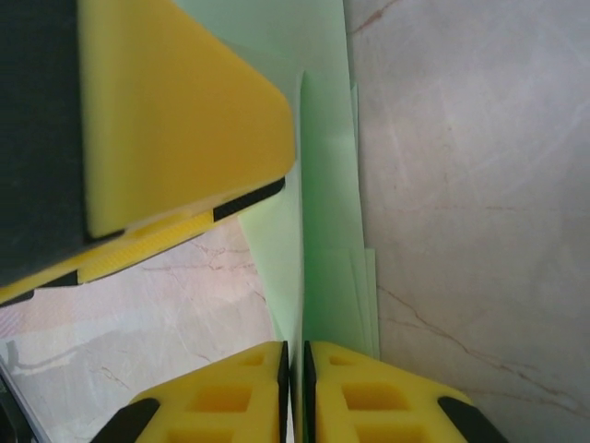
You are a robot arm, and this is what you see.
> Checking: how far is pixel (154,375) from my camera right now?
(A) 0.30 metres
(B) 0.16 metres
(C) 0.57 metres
B
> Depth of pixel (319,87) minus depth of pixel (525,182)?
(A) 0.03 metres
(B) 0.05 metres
A
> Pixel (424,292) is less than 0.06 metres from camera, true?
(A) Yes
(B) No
B
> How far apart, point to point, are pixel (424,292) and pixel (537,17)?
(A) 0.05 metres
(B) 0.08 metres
A
